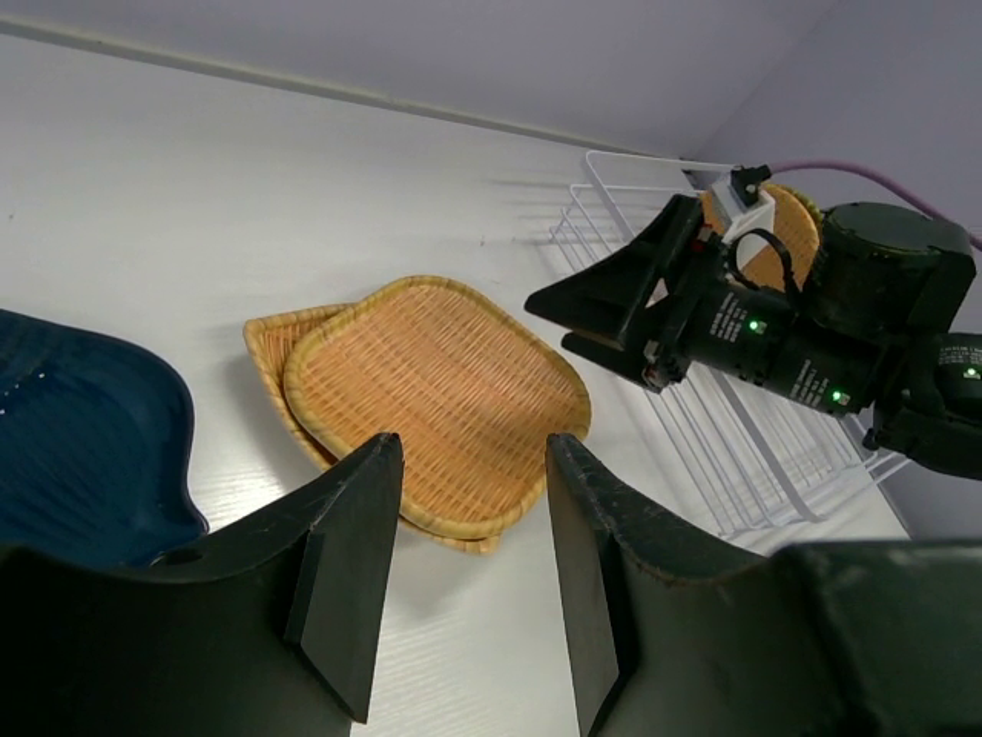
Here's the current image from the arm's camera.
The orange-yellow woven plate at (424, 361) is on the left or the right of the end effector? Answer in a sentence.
In this image, the orange-yellow woven plate at (424, 361) sits on the gripper's left.
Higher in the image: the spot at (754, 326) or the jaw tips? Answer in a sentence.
The spot at (754, 326) is higher in the image.
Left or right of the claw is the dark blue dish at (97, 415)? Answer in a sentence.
To center on the dark blue dish, the arm must translate left.
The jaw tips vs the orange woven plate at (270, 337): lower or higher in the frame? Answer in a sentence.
The jaw tips are lower in the frame.
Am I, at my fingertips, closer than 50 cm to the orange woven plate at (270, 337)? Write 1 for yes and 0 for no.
1
